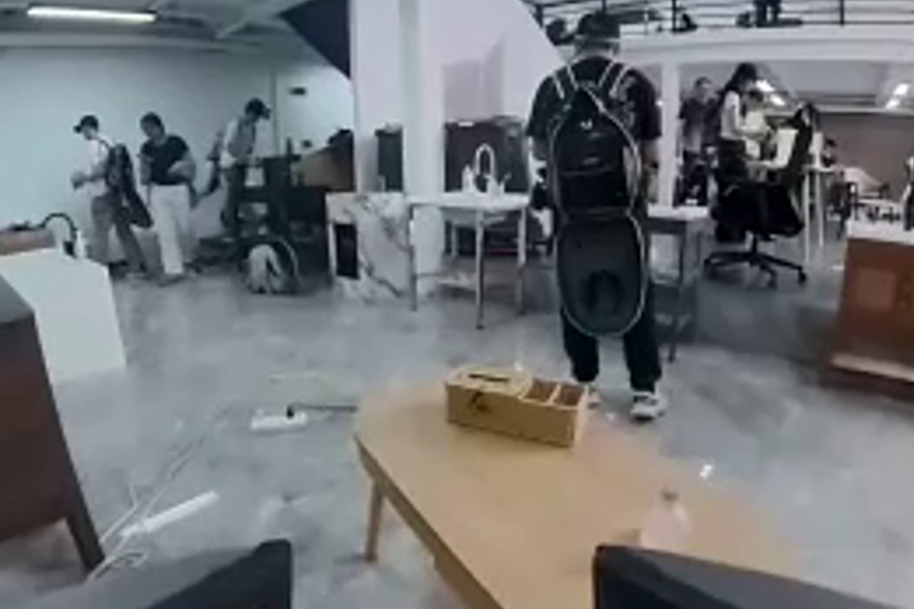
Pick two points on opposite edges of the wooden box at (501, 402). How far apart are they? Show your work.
Physical span ≈ 30.0 cm
Opposite edges: (444, 391), (578, 418)
Apparent span = √((578 − 444)² + (418 − 391)²) = 137 px
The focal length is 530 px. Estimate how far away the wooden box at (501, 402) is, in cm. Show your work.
Depth = focal length × physical span ÷ apparent span = 530 × 30.0 ÷ 137 = 116.1 cm
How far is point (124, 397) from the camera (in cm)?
236.5
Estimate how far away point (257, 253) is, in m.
4.219
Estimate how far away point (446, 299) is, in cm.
398.5
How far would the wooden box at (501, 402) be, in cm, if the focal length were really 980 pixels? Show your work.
Depth = focal length × physical span ÷ apparent span = 980 × 30.0 ÷ 137 = 214.6 cm
